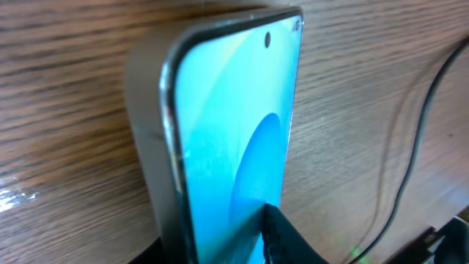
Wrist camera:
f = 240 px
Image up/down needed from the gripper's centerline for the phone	Up
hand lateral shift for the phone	Left 0.5 centimetres
